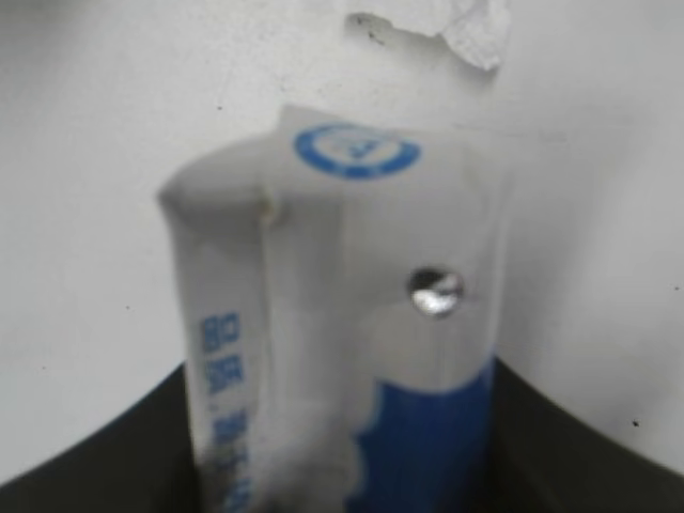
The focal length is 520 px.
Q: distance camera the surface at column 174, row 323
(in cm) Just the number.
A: 14.2
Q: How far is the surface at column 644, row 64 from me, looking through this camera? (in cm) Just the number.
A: 12.3
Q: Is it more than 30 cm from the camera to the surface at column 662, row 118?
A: No.
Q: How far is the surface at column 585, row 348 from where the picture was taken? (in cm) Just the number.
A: 14.0
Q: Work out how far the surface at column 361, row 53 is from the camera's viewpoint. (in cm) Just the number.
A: 12.3
